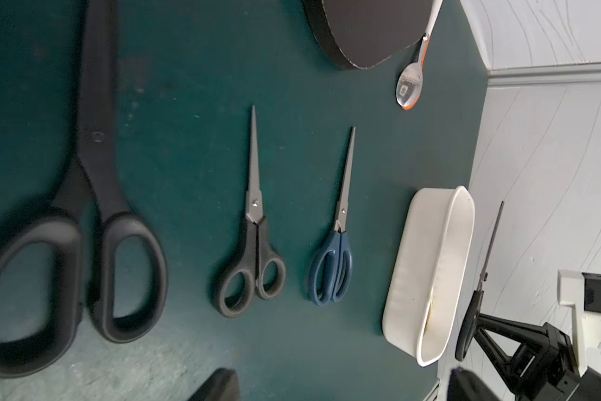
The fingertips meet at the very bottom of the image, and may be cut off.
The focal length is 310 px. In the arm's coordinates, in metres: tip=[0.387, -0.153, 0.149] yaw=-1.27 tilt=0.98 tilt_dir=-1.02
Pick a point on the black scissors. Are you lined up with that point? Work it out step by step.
Black scissors: pixel (17, 358)
Where the gripper would land if lowered straight down: (138, 270)
Offset right in the image ≈ -0.052 m
Offset up in the image ≈ -0.018 m
Image right, in the arm's axes = (cos(yaw), sin(yaw)) = (cos(-1.27), sin(-1.27)) = (0.296, -0.955)
Image up, in the arm's axes = (-sin(yaw), cos(yaw)) = (0.955, 0.296)
Move = offset right * image right + offset up * image up = -0.052 * (0.296, -0.955) + (-0.018) * (0.955, 0.296) = (-0.033, 0.044) m
Goal = tip + move = (0.387, -0.153) + (-0.033, 0.044) = (0.354, -0.109) m
Distance to move = sqrt((-0.033)^2 + 0.044^2) = 0.055 m
Lined up (within 0.02 m)? 0.055 >= 0.02, so no
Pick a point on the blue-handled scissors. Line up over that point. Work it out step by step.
Blue-handled scissors: pixel (332, 260)
Where the gripper would land if lowered straight down: (138, 270)
Offset right in the image ≈ 0.164 m
Offset up in the image ≈ -0.050 m, ignoring height (the point only appears above the landing spot because of the viewpoint)
Image right, in the arm's axes = (cos(yaw), sin(yaw)) = (cos(-1.27), sin(-1.27)) = (0.296, -0.955)
Image up, in the arm's axes = (-sin(yaw), cos(yaw)) = (0.955, 0.296)
Move = offset right * image right + offset up * image up = 0.164 * (0.296, -0.955) + (-0.050) * (0.955, 0.296) = (0.001, -0.171) m
Goal = tip + move = (0.387, -0.153) + (0.001, -0.171) = (0.388, -0.324) m
Distance to move = sqrt(0.001^2 + (-0.171)^2) = 0.171 m
Lined up to begin with (within 0.02 m)? 0.171 >= 0.02, so no
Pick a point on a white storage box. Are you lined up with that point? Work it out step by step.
White storage box: pixel (437, 235)
Where the gripper would land if lowered straight down: (138, 270)
Offset right in the image ≈ 0.344 m
Offset up in the image ≈ -0.068 m, ignoring height (the point only appears above the landing spot because of the viewpoint)
Image right, in the arm's axes = (cos(yaw), sin(yaw)) = (cos(-1.27), sin(-1.27)) = (0.296, -0.955)
Image up, in the arm's axes = (-sin(yaw), cos(yaw)) = (0.955, 0.296)
Move = offset right * image right + offset up * image up = 0.344 * (0.296, -0.955) + (-0.068) * (0.955, 0.296) = (0.037, -0.349) m
Goal = tip + move = (0.387, -0.153) + (0.037, -0.349) = (0.424, -0.502) m
Distance to move = sqrt(0.037^2 + (-0.349)^2) = 0.351 m
Lined up (within 0.02 m)? 0.351 >= 0.02, so no
